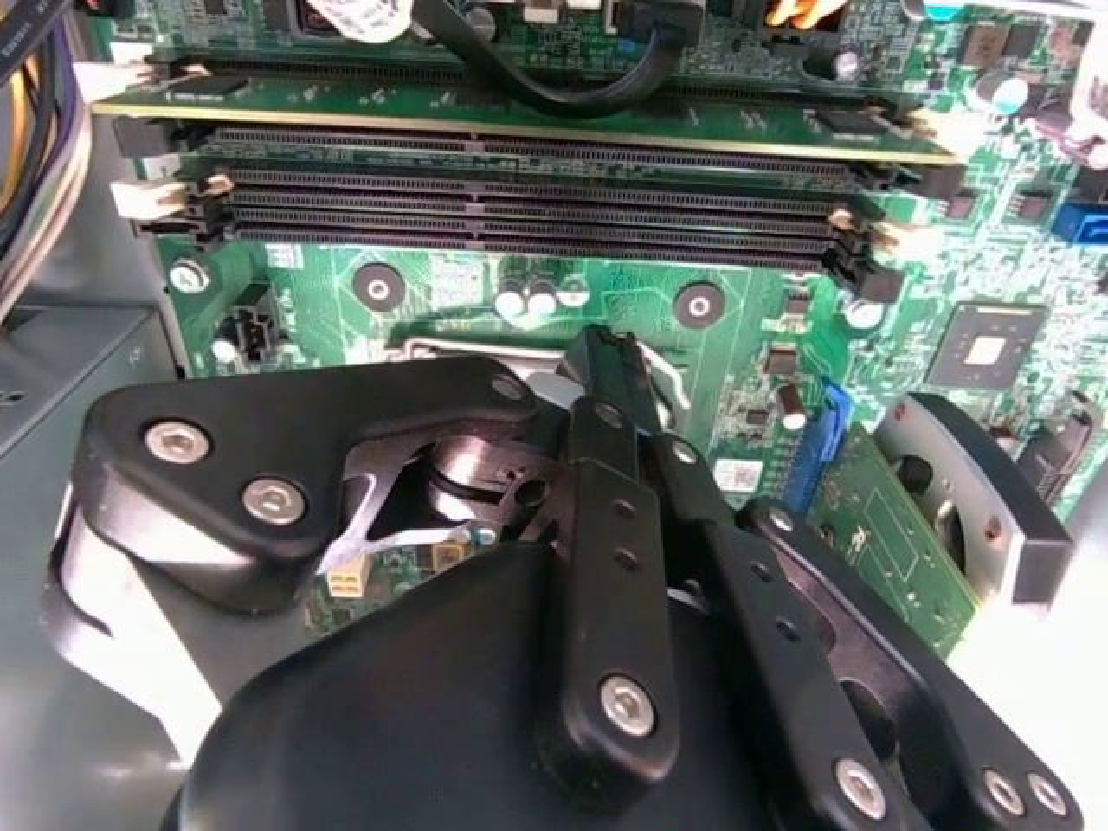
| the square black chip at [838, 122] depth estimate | 11.7 cm |
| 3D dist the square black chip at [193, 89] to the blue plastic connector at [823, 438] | 14.9 cm |
